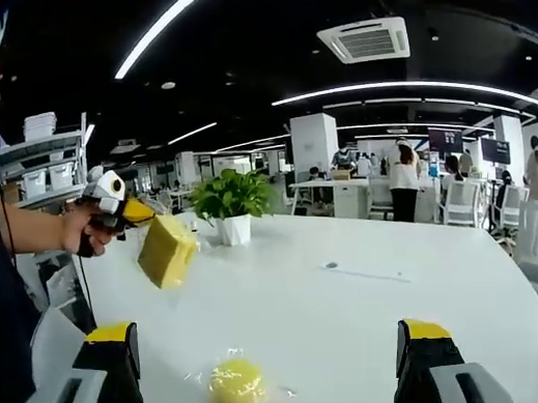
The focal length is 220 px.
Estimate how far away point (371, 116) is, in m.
5.52
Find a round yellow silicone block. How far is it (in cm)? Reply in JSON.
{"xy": [237, 391], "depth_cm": 22.7}
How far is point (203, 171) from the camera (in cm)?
560.8
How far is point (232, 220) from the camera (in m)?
0.87
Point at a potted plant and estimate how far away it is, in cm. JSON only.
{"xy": [226, 199], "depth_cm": 79.4}
